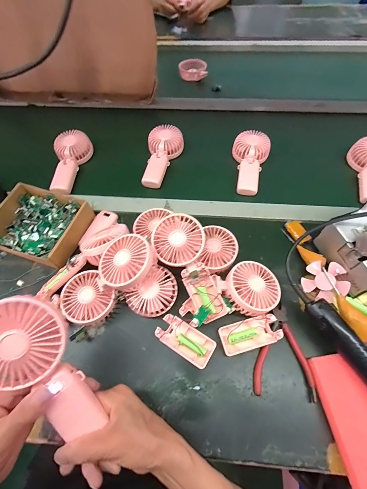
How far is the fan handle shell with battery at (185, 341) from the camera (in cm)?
39.9
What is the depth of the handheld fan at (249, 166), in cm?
58.4
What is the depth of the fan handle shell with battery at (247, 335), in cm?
40.0
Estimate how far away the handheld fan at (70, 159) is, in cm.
60.5
